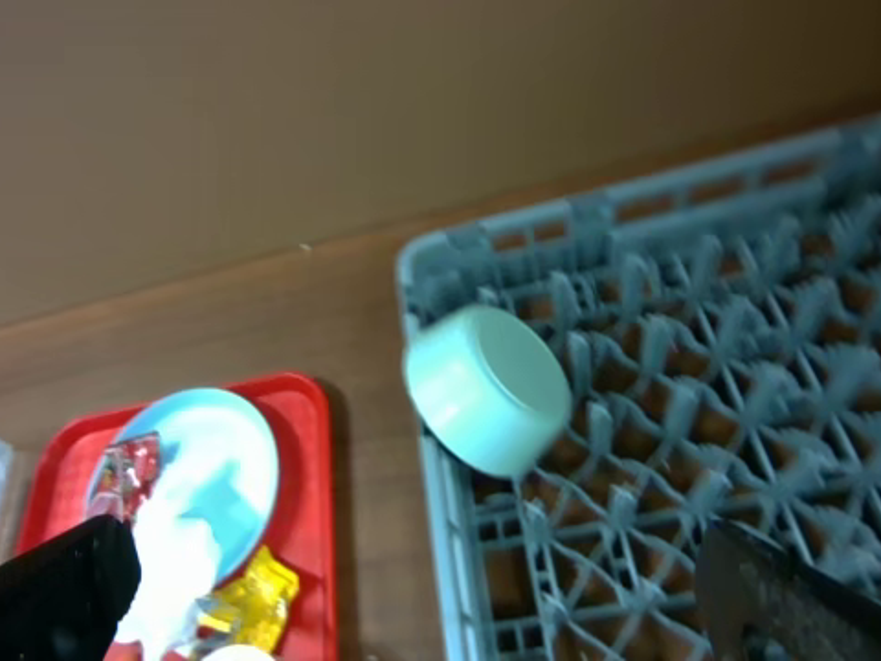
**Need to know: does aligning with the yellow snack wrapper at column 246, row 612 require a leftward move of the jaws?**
Yes

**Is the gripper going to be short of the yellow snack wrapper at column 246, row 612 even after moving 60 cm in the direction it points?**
No

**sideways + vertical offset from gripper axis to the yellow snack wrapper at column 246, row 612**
Left 12.2 cm and down 29.9 cm

